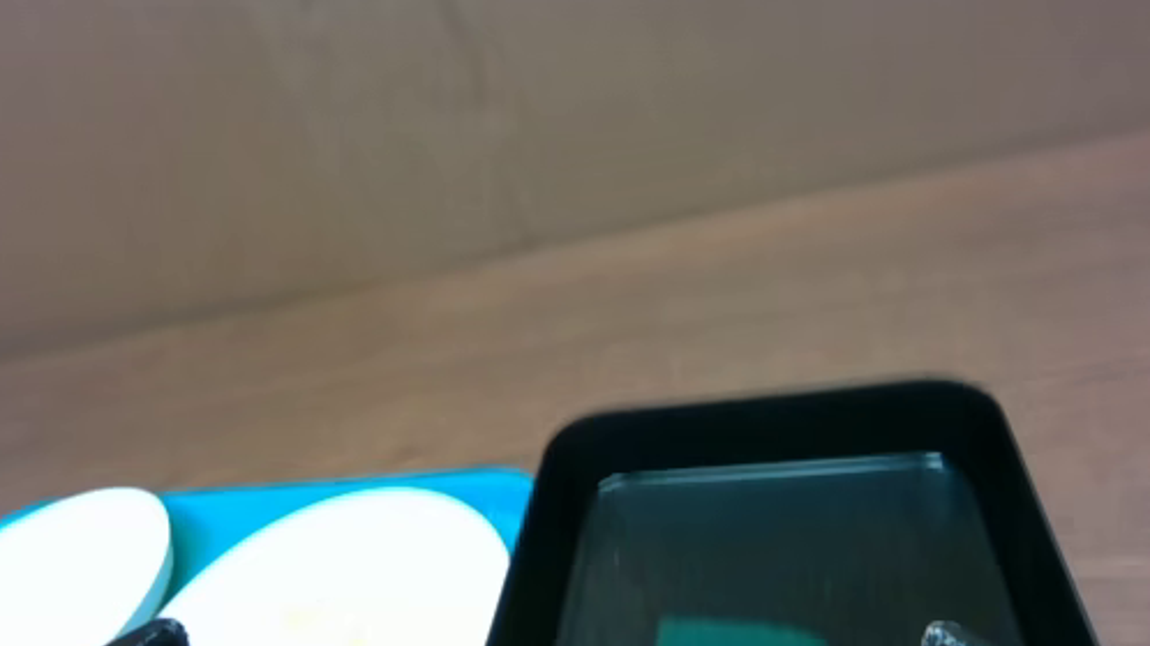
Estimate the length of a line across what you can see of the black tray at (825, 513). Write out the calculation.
Real size ≈ 18.9 cm
Edge pixels: (505, 594), (1073, 590)
Size in the image = sqrt((1073 - 505)^2 + (594 - 590)^2) = 568 px
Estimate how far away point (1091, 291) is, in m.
0.388
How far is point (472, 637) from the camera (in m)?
0.314
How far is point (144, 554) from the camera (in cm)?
41.6
